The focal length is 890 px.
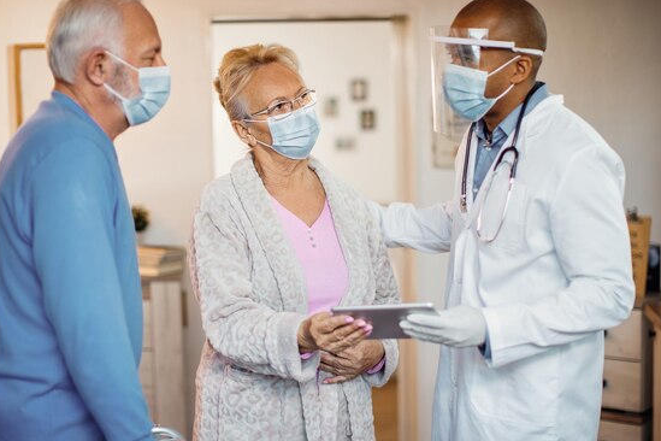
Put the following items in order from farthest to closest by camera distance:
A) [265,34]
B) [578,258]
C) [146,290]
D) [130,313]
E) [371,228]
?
1. [265,34]
2. [146,290]
3. [371,228]
4. [578,258]
5. [130,313]

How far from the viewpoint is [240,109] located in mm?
1934

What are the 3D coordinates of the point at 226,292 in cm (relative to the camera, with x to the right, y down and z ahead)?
(-20, 14, 174)

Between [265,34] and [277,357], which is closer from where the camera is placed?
[277,357]

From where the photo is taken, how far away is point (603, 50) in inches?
137

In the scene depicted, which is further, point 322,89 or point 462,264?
point 322,89

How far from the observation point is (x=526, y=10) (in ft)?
5.87

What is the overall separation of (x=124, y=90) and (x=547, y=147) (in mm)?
803

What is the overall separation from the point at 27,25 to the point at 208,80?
2.37 ft

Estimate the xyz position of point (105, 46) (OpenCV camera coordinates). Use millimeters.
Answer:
(-346, -267, 1372)

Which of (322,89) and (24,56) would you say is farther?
(322,89)

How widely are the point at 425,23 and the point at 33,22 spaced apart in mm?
1519

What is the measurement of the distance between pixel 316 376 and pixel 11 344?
27.2 inches

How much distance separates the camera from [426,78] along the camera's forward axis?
354 cm

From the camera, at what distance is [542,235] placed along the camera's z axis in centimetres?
170

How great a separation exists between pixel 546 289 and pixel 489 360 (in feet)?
0.61

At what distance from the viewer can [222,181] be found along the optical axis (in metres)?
1.88

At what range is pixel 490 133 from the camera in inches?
75.1

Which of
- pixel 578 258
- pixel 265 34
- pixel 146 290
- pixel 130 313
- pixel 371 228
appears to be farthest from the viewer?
pixel 265 34

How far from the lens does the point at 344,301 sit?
183cm

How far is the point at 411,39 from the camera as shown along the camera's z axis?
353cm

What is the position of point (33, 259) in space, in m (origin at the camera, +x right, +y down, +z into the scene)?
(-0.43, 0.06, 1.30)

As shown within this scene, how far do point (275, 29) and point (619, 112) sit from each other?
3330mm
